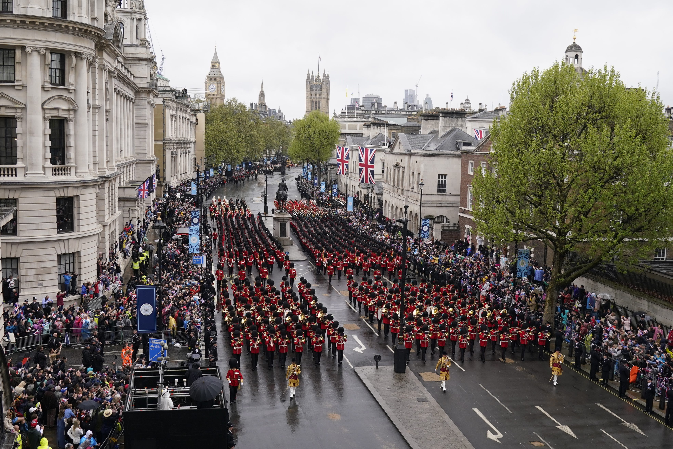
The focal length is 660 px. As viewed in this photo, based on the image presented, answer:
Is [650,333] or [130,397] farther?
[650,333]

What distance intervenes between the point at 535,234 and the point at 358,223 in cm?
2598

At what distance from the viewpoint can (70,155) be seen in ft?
96.0

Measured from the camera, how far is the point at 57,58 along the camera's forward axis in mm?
28672

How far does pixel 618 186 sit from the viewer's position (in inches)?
1010

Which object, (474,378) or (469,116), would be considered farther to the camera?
(469,116)

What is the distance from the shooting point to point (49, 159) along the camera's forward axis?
28.4 metres

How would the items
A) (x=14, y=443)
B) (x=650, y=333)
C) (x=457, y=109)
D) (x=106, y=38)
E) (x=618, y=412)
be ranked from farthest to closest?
(x=457, y=109)
(x=106, y=38)
(x=650, y=333)
(x=618, y=412)
(x=14, y=443)

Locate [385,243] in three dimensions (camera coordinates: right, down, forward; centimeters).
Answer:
(328, 125, 4478)

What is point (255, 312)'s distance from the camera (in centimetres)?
2475

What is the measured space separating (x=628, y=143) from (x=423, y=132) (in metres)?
43.1

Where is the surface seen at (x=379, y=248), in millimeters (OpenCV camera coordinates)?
(2623, 1480, 40344)

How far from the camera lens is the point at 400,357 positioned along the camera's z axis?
73.1 ft

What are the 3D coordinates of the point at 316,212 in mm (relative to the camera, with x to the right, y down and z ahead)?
(-1743, -1018, 58594)

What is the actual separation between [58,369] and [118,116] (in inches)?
1242

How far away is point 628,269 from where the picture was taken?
2725 cm

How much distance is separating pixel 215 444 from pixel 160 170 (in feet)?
212

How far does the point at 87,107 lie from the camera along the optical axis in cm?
3033

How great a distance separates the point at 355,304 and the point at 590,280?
11356 millimetres

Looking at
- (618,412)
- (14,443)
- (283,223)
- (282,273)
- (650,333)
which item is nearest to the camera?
(14,443)

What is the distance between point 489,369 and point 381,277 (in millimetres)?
15006

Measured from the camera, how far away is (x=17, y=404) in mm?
15852

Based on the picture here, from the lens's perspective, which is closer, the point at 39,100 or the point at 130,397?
the point at 130,397
